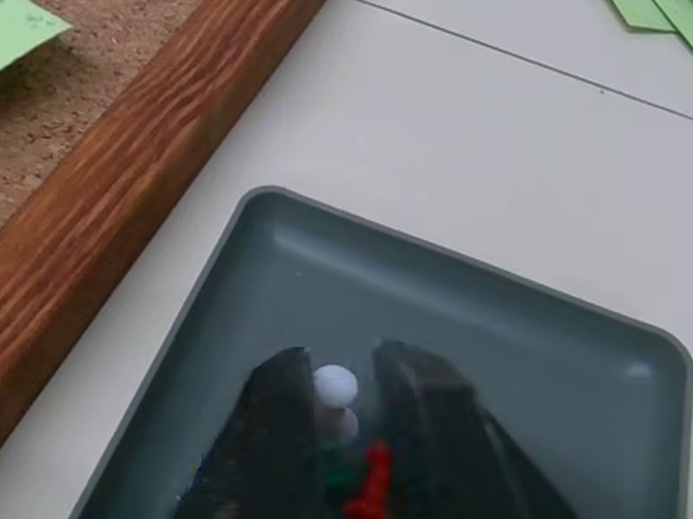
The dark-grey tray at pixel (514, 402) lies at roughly 13.5 centimeters from the camera.
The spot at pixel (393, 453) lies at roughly 7.6 centimeters from the camera.
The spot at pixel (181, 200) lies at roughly 14.4 centimeters from the camera.
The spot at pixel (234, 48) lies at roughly 15.4 centimeters from the camera.
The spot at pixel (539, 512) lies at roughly 6.9 centimeters from the camera.
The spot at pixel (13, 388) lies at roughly 10.5 centimeters from the camera.
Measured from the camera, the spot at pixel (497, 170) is 17.0 centimeters away.
